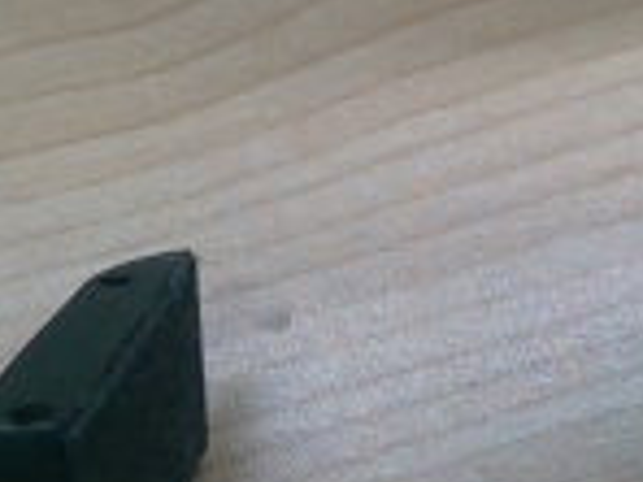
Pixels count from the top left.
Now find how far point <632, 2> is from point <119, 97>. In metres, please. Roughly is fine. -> 0.08 metres
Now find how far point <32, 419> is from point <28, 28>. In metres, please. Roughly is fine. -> 0.09 metres
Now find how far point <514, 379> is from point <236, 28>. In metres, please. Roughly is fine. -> 0.07 metres
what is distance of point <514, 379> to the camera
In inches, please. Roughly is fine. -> 4 inches
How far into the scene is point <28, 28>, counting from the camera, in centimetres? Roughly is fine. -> 14 centimetres
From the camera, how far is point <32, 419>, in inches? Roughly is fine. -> 3 inches
